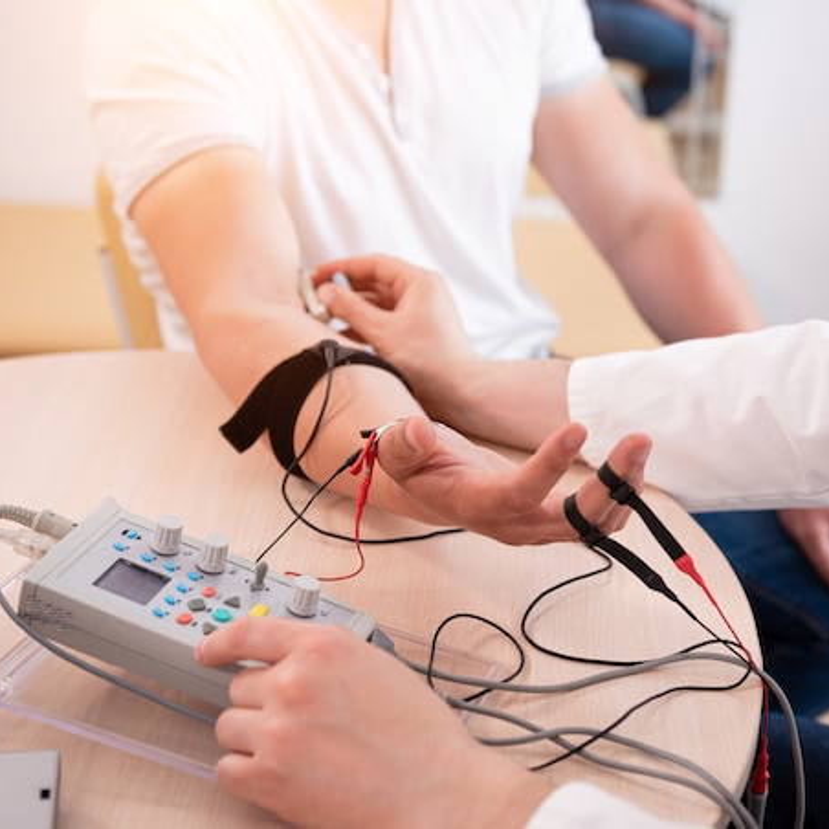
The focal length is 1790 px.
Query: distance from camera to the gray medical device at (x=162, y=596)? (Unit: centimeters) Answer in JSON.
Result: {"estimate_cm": 92.2}
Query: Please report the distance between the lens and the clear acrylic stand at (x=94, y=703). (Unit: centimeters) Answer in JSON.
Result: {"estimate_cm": 91.5}
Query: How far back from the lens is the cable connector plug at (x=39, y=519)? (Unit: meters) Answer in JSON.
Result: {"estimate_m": 0.978}
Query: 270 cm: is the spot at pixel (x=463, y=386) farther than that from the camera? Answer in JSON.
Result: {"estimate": false}
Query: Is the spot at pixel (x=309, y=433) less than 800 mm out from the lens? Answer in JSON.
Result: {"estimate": false}
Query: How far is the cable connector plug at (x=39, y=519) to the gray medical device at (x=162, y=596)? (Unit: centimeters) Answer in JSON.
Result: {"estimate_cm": 10.1}
